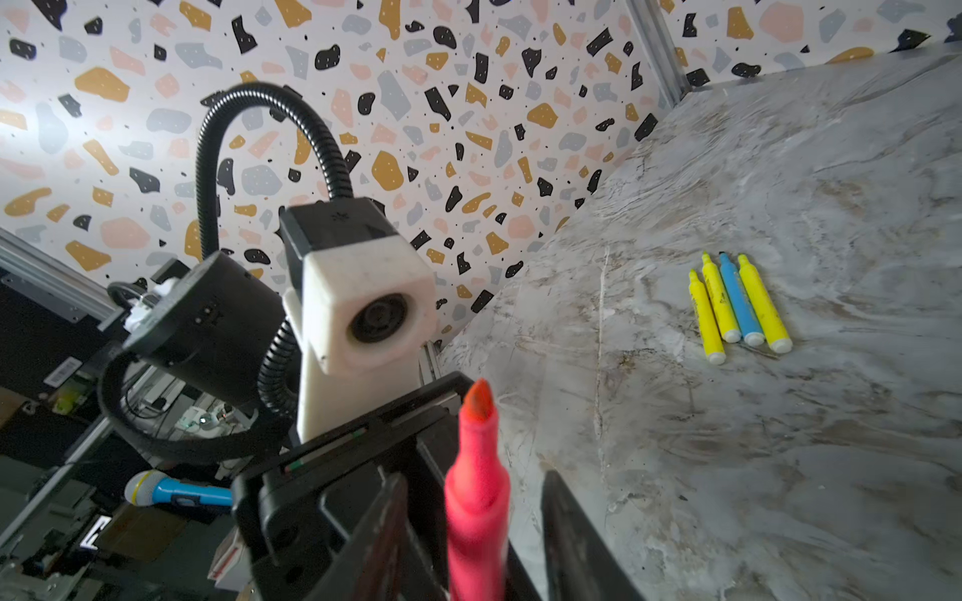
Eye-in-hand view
With pixel x increasing to the right, is the image centre's x minus the bright yellow plastic marker pen at 776,334's x-coordinate negative or positive? Answer: Negative
If the camera had to face away from the blue pen at 746,318, which way would it rotate, right or left? Answer: Left
If the camera pans steadily, which direction, right or left, makes the blue pen at 746,318 drop out of view soonest? Answer: Left
